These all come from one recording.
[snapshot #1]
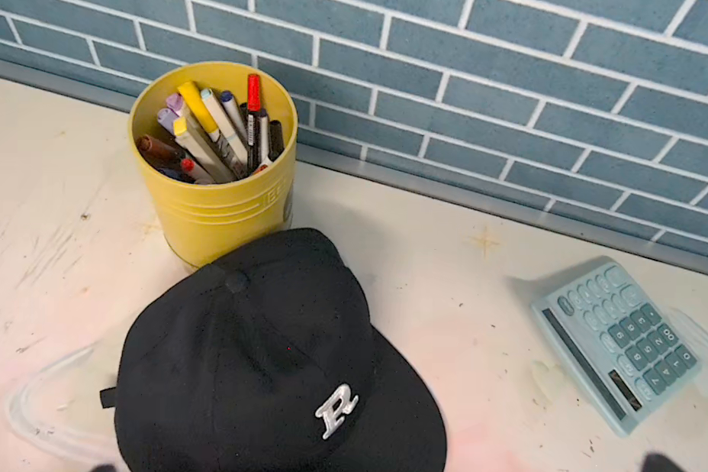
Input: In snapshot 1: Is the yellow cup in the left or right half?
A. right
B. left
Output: B
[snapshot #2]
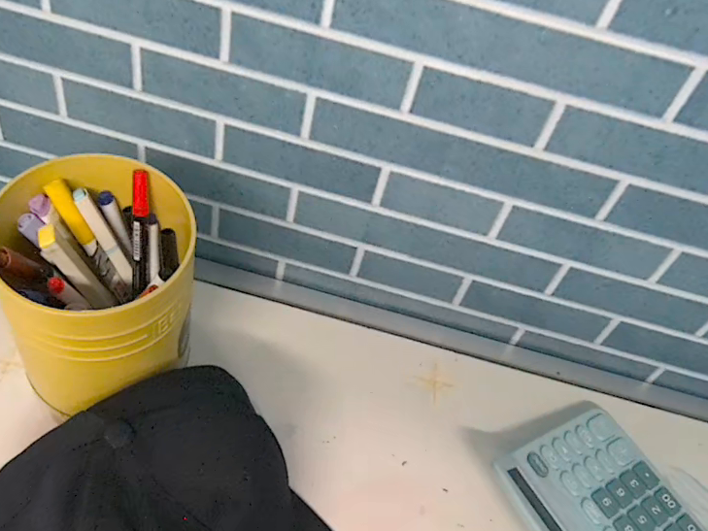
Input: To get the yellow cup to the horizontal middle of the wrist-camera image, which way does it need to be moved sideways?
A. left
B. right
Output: B
